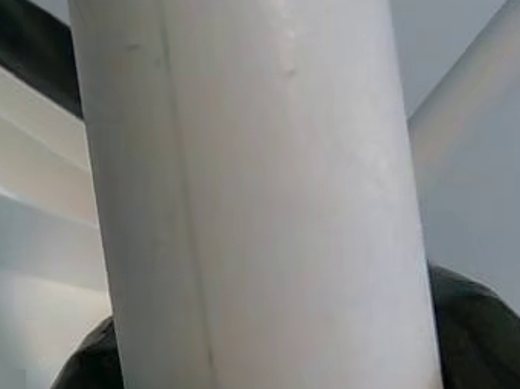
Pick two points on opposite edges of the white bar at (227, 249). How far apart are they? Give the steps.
Actual size ≈ 3.2 cm
Edges: (109, 266), (418, 223)
Size in pixels = √((418 - 109)² + (266 - 223)²) = 312 px
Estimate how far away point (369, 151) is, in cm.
6.0
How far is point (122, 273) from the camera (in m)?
0.062
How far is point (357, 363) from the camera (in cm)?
5.9
